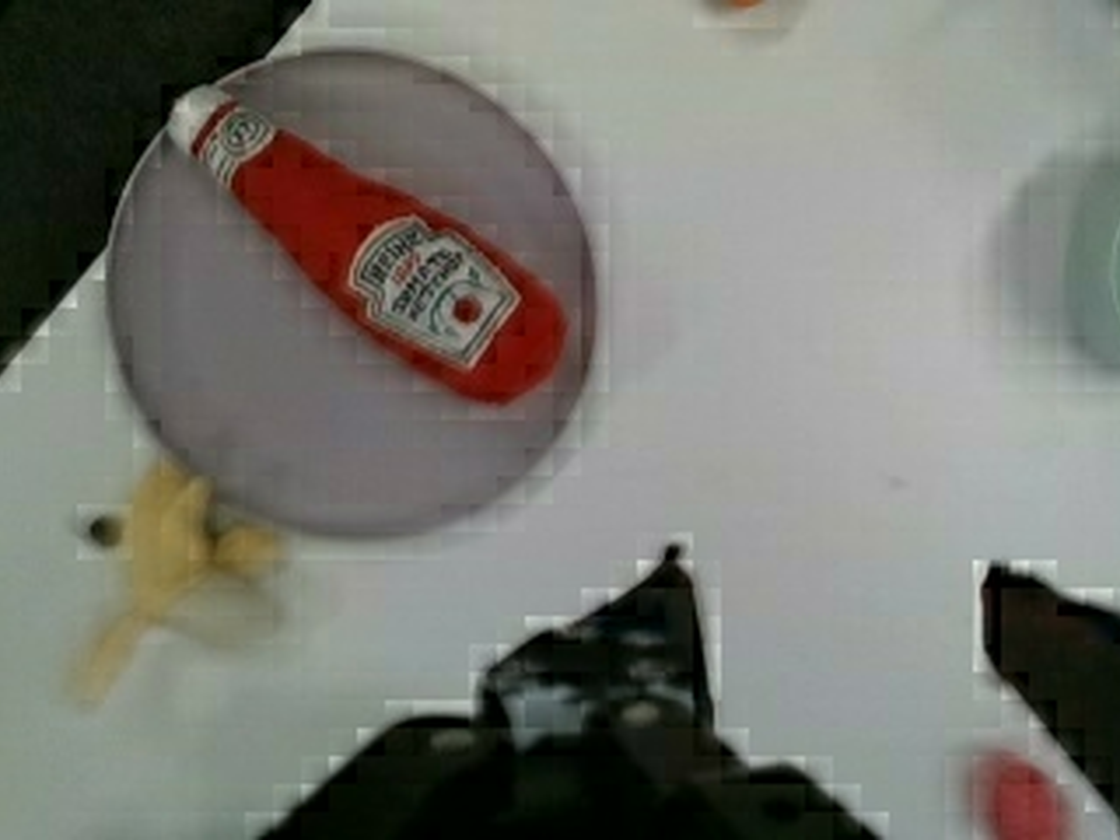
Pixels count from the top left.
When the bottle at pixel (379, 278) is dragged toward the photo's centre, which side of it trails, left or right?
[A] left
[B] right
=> [A]
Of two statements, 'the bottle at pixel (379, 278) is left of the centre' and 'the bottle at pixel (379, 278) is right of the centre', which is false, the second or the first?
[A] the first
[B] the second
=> [B]
